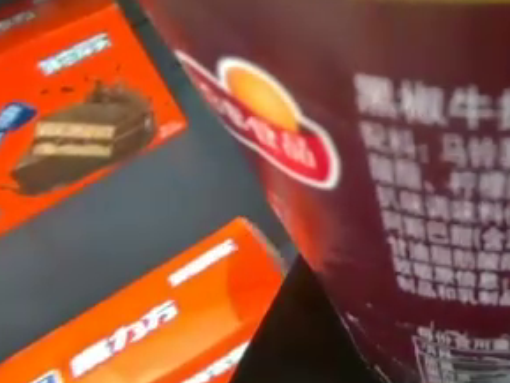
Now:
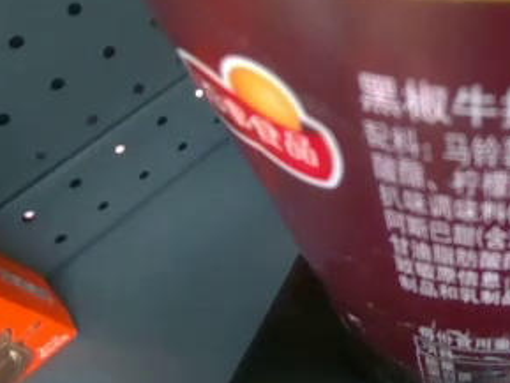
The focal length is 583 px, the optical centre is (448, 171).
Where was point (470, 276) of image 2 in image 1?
on the gripper
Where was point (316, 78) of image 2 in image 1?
on the gripper
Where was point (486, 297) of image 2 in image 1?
on the gripper
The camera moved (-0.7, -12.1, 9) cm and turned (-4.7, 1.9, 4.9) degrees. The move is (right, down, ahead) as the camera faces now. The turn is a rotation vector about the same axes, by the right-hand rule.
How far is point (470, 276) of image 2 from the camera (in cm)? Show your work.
In image 1: it moves with the camera, so can't triangulate
Depth: about 4.9 cm
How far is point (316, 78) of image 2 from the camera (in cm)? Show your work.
In image 1: it moves with the camera, so can't triangulate
Depth: about 3.6 cm
